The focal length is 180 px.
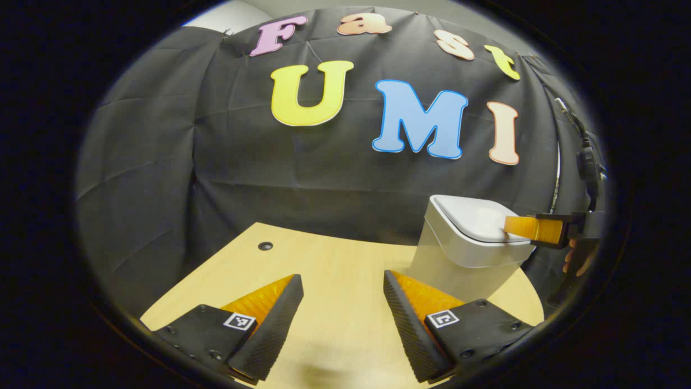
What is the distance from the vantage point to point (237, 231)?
1153mm

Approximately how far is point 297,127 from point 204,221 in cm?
112.1

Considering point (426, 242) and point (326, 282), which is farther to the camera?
point (326, 282)

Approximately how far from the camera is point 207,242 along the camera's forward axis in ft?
3.786

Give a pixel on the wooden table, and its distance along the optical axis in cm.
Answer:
(330, 265), 79.4 cm

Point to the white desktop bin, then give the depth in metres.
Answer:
(458, 259), 0.314 metres

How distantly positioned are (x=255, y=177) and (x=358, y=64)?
0.995 m

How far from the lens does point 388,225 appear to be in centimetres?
102.6

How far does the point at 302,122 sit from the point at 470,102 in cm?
99.8

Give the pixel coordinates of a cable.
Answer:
(586,158)

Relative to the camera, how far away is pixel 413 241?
40.88 inches

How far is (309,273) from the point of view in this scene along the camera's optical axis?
720mm

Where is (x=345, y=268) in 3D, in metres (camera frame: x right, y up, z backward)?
(0.001, -0.396, -0.777)

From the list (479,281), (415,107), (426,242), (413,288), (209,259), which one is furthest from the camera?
(415,107)

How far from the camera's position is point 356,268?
2.571 ft

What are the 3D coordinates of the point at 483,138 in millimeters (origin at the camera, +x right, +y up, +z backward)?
(814, 373, -777)

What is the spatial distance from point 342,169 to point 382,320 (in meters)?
0.825

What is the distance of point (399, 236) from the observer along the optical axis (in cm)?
104.1

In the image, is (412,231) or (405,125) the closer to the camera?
(405,125)

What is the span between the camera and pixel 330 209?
1.041 metres
